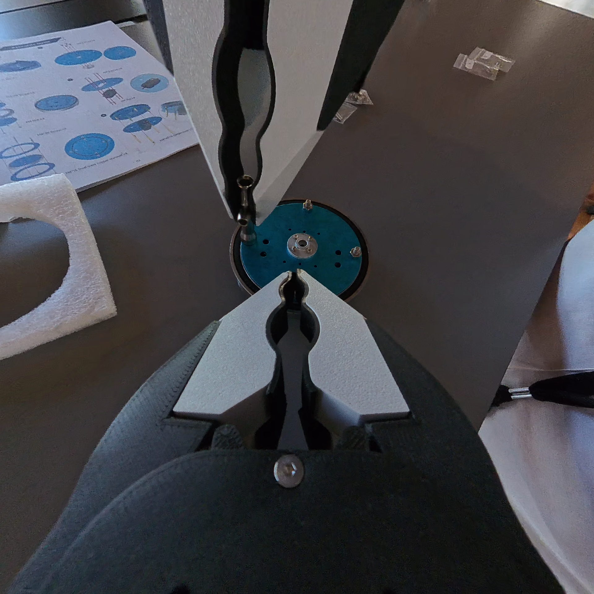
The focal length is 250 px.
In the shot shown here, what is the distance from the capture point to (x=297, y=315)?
17.0cm

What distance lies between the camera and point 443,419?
63 millimetres

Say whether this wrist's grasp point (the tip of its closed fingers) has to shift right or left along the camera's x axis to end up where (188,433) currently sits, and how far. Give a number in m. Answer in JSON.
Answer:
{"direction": "left", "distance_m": 0.026}

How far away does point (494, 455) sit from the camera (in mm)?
199

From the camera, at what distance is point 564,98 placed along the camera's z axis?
1.133ft

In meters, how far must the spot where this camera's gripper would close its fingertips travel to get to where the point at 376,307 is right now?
0.07

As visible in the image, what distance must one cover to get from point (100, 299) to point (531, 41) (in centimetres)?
73.6

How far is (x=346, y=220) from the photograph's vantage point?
0.18m

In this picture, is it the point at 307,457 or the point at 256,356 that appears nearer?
the point at 307,457

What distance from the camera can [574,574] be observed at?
15.3cm

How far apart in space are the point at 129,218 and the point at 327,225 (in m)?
0.15

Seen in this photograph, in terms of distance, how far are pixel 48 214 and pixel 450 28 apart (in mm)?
638

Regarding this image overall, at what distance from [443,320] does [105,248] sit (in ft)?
0.82

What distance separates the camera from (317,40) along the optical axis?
3.11 inches

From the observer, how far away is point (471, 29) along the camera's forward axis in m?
0.43

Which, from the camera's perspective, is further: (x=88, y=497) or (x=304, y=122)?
(x=304, y=122)

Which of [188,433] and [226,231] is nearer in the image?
[188,433]

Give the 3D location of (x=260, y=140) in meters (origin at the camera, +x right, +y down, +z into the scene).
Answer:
(-0.015, -0.065, 0.104)

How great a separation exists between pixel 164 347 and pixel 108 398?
38 millimetres

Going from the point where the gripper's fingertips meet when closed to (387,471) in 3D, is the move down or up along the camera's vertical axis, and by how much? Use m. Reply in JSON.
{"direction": "down", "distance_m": 0.049}

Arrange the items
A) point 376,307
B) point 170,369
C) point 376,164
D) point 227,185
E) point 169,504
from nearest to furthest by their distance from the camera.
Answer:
point 169,504 < point 170,369 < point 227,185 < point 376,307 < point 376,164

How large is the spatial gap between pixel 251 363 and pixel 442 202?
24.3 cm

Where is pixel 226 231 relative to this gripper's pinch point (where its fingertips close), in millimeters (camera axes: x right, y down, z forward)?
(-56, -38, 45)

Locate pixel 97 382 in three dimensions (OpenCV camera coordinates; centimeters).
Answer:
(-11.4, 4.9, 14.2)

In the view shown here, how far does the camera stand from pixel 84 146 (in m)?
0.23

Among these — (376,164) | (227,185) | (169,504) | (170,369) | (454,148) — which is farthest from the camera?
(454,148)

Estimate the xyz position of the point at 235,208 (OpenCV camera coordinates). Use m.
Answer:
(-0.034, -0.049, 0.138)
